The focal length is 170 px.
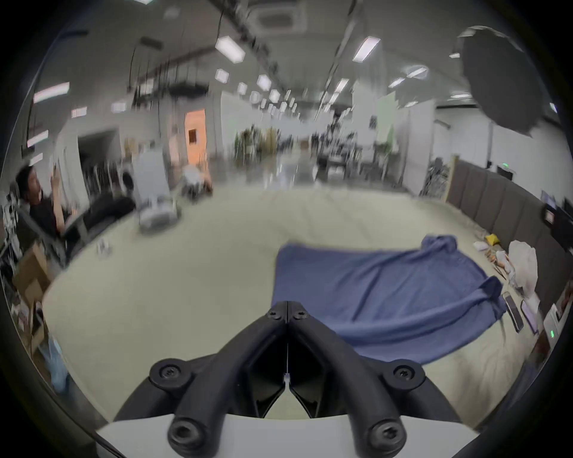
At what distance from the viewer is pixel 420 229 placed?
51.9 cm

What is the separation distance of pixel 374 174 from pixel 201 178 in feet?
13.631

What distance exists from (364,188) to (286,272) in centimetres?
287.0

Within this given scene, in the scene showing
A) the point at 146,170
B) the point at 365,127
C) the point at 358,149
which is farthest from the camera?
the point at 365,127

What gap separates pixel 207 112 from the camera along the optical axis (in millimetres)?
5251

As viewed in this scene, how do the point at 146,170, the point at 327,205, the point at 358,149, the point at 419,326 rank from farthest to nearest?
the point at 358,149
the point at 146,170
the point at 327,205
the point at 419,326

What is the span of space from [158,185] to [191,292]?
246.0cm

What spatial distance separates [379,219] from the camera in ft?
1.899

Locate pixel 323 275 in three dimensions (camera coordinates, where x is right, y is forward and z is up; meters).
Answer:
(0.077, 0.341, -0.096)

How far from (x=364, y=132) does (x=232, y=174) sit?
443.3cm

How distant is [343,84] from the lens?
15.818ft

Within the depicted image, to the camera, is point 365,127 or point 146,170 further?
point 365,127

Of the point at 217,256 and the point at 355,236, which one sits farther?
the point at 355,236

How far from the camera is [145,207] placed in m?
0.476

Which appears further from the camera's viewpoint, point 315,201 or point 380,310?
point 315,201

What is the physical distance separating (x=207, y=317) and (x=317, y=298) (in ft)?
0.650

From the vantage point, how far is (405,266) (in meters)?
0.356

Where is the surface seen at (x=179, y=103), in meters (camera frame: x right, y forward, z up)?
(-4.562, 4.881, 5.361)

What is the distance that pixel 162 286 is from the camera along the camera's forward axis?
288 mm

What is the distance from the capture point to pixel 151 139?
4739 millimetres

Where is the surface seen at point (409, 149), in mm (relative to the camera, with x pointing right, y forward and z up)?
(2381, 2485, 1547)

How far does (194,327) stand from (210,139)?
24.128 ft

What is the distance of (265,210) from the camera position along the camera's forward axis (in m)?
0.631
